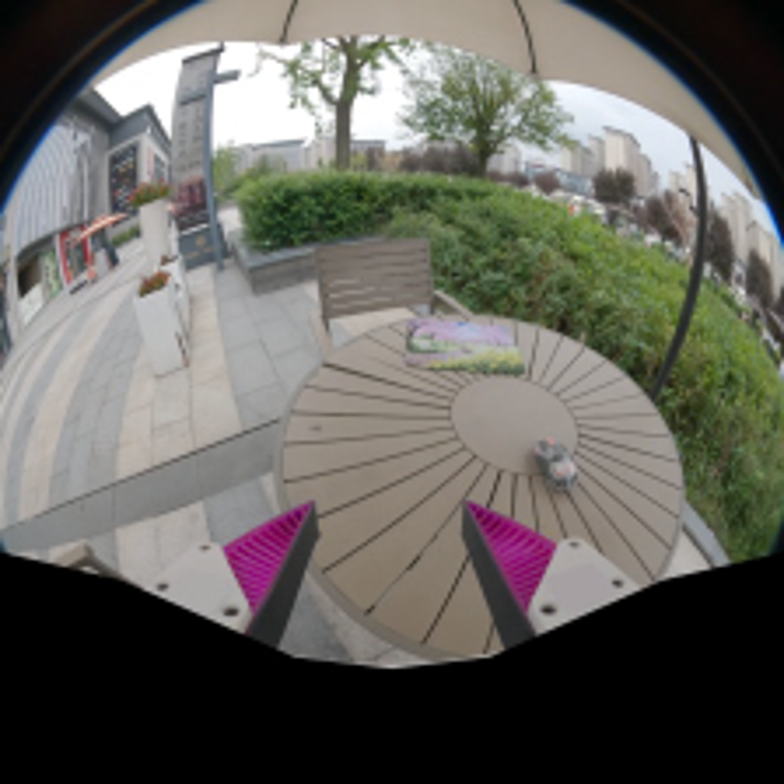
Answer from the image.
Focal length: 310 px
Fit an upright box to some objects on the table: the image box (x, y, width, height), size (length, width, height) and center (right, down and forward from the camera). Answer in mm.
- gray toy car: [536, 438, 42, 52], [99, 53, 26], [263, 116, 439] mm

